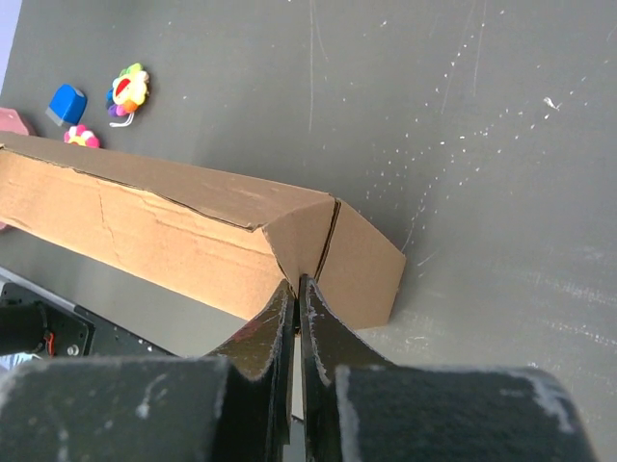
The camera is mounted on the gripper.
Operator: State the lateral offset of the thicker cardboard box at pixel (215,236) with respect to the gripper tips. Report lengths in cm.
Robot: Just about 4 centimetres left.
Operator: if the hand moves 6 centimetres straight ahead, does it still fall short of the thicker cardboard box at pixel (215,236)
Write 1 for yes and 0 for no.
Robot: 0
